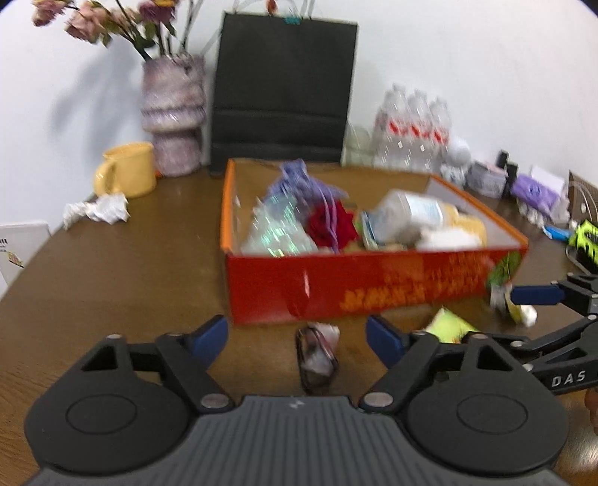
Which is at less depth: pixel (237, 168) or pixel (514, 248)?
pixel (514, 248)
What distance separates pixel (330, 86) from the camera, in millimetres?
450 millimeters
Range to pixel (244, 15), in millimetres?
362 millimeters
